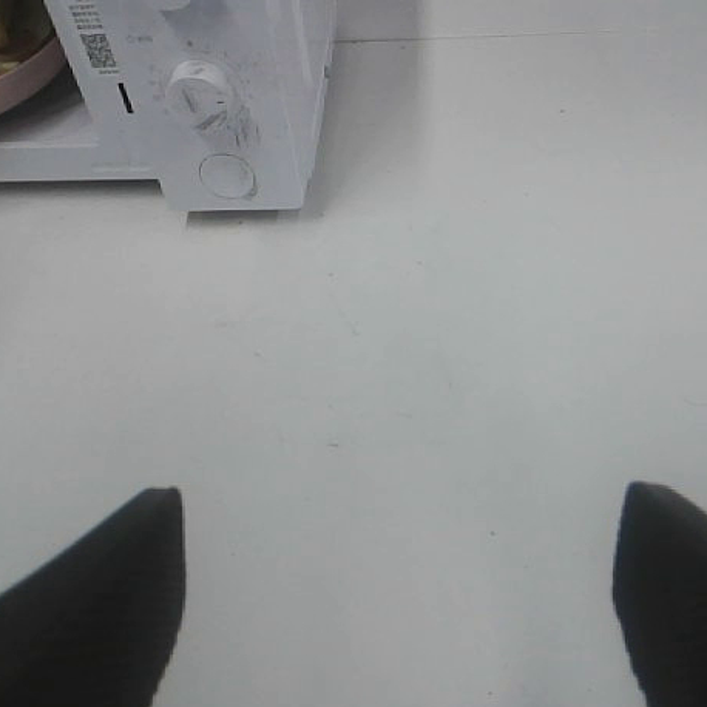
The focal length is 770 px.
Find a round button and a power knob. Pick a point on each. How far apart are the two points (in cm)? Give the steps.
Round button: pixel (226, 176), depth ≈ 49.9 cm
Power knob: pixel (199, 88), depth ≈ 43.3 cm
Offset across the image ≈ 3.5 cm
Depth offset = 49.9 - 43.3 = 6.6 cm
Straight-line distance = sqrt(offset across the image^2 + depth offset^2) = sqrt(3.5^2 + 6.6^2) = 7.5 cm
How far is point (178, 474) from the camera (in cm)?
40.9
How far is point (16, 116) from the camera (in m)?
0.54
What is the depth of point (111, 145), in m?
0.48
